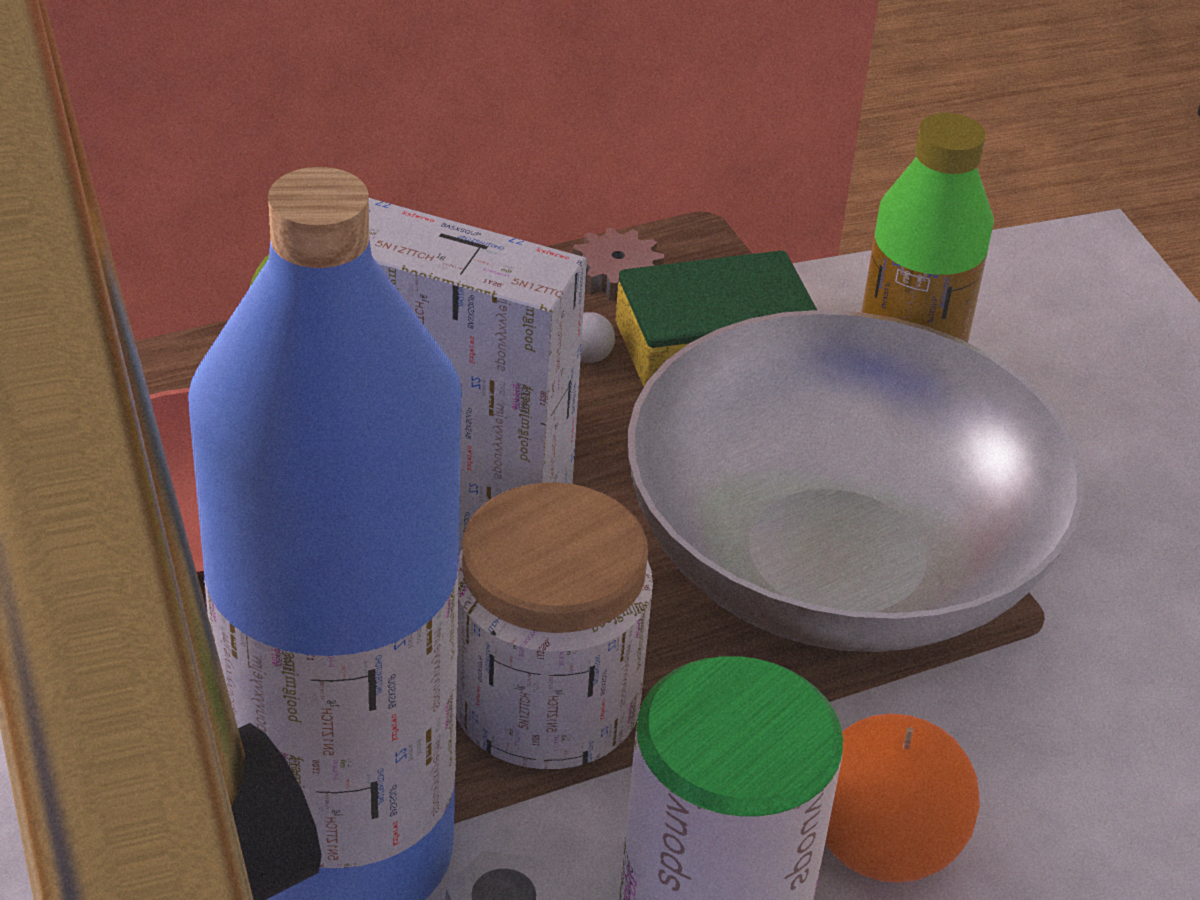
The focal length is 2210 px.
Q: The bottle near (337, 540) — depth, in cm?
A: 70.0 centimetres
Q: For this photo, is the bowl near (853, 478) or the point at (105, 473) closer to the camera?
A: the point at (105, 473)
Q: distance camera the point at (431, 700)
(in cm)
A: 77.8 centimetres
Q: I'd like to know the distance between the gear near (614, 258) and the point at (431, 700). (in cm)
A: 41.6 centimetres
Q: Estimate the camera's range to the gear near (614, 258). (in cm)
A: 114.4 centimetres
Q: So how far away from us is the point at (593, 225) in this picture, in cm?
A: 154.9 centimetres
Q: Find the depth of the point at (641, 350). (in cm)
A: 107.8 centimetres
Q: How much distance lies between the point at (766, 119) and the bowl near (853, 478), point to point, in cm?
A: 55.6 centimetres
